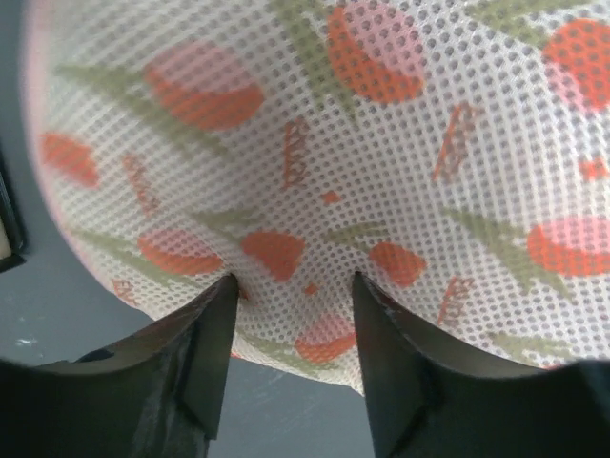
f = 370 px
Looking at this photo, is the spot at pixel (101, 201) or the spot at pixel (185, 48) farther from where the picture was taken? The spot at pixel (101, 201).
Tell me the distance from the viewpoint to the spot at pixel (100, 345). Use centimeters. 20.2 centimetres.
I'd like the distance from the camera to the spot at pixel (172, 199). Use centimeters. 13.0 centimetres.
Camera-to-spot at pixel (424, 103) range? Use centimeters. 10.9 centimetres.
